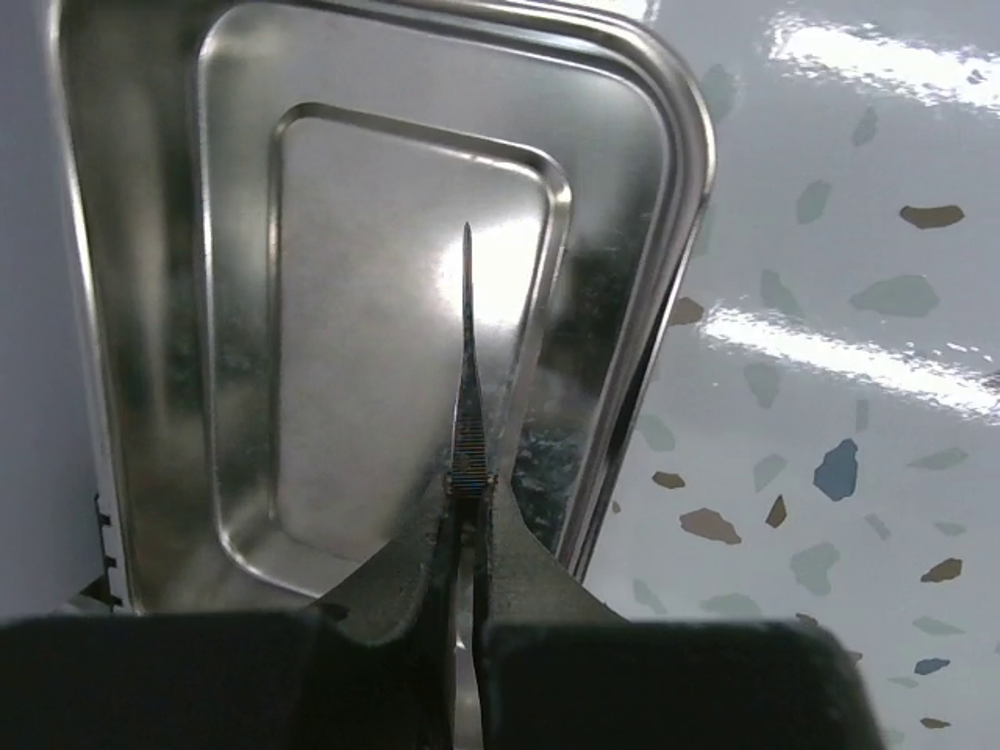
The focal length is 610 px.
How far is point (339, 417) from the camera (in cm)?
22.3
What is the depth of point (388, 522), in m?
0.238
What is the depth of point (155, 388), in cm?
20.6
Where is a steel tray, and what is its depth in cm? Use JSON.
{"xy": [283, 163], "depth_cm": 18.8}
